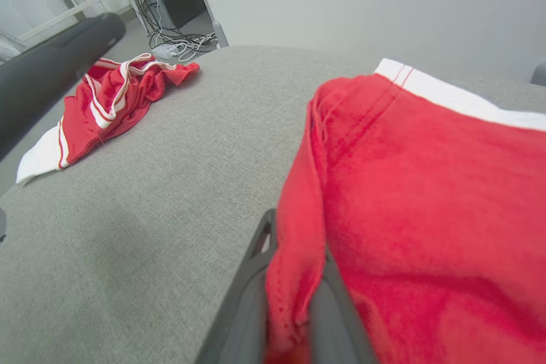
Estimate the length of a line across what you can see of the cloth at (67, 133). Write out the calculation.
Physical size: about 23.2 cm
Endpoints: (15, 179), (154, 59)
Size in the image = sqrt((154 - 15)^2 + (179 - 59)^2) = 184 px
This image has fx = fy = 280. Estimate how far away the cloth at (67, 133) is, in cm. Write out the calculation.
Depth = focal length * physical size / size in the image = 280 * 23.2 / 184 = 35.3 cm
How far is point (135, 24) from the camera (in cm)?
222.3
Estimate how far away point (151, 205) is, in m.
0.23
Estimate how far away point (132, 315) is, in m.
0.17
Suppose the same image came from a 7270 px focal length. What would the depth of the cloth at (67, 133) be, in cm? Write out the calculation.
Depth = focal length * physical size / size in the image = 7270 * 23.2 / 184 = 916.7 cm
